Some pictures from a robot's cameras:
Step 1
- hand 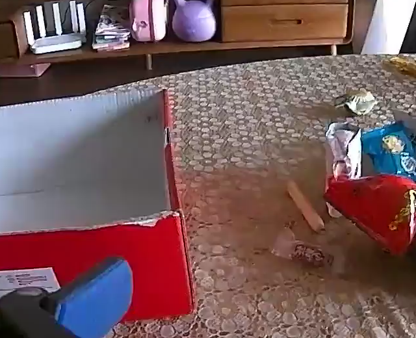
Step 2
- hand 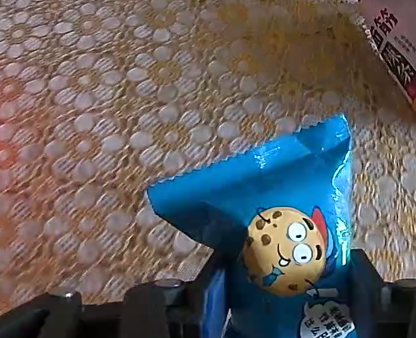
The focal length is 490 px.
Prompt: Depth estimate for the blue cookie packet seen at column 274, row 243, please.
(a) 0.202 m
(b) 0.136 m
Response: b

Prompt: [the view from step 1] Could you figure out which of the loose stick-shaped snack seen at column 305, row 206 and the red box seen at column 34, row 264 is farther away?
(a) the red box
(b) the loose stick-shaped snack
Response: b

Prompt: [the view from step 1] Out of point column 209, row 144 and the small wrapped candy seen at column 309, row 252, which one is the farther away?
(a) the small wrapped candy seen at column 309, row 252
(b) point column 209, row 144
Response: b

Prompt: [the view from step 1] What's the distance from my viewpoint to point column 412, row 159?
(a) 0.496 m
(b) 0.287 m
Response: a

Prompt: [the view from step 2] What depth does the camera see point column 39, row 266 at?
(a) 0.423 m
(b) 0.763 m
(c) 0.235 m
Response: c

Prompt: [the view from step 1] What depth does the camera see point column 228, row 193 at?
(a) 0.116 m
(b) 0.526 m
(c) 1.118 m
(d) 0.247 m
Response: b

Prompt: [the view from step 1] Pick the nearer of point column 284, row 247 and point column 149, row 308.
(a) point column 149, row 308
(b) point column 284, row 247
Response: a

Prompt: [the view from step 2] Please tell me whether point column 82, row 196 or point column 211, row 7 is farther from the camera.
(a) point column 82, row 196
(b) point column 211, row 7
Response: b

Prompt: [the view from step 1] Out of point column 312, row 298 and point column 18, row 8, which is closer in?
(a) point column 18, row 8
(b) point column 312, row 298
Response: b

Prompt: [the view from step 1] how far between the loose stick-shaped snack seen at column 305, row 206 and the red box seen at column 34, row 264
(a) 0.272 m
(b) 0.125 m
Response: a

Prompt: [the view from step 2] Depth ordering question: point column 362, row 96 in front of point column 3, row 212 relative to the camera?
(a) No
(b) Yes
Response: a

